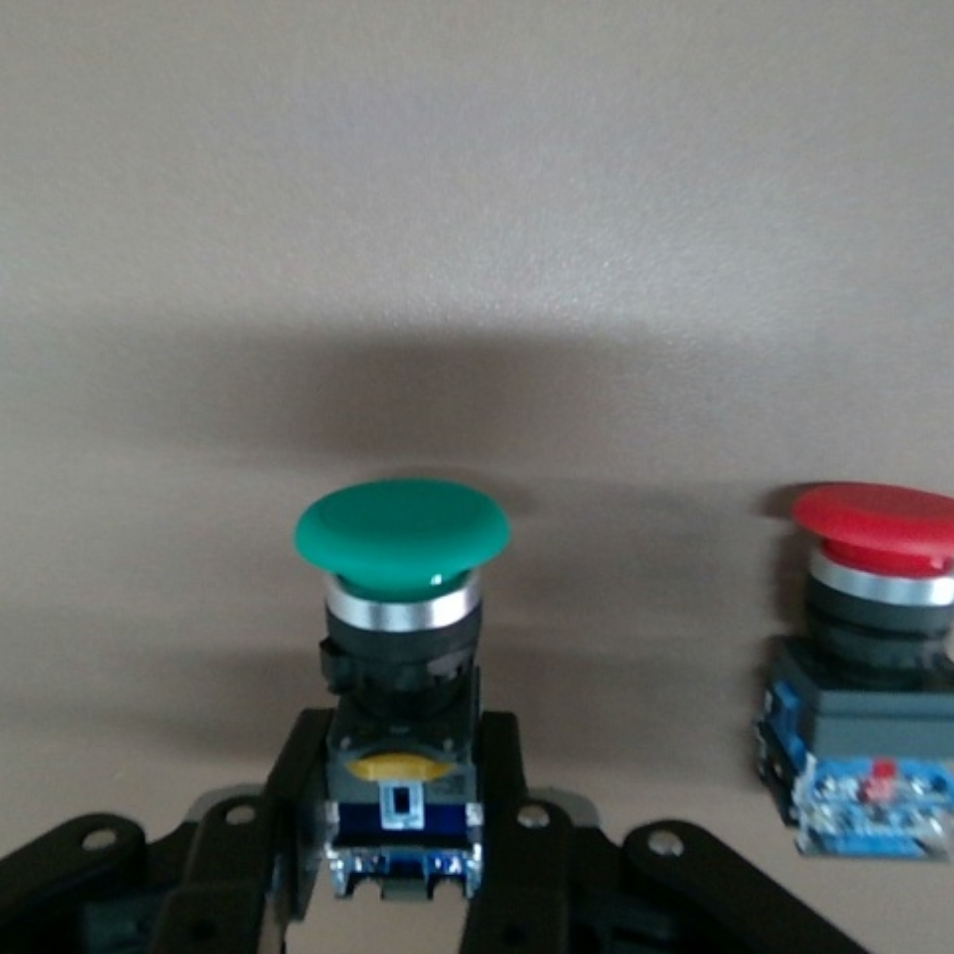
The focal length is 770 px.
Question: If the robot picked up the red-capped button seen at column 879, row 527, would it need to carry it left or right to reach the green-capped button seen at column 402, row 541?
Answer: left

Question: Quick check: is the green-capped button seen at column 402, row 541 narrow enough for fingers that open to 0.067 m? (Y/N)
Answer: Y

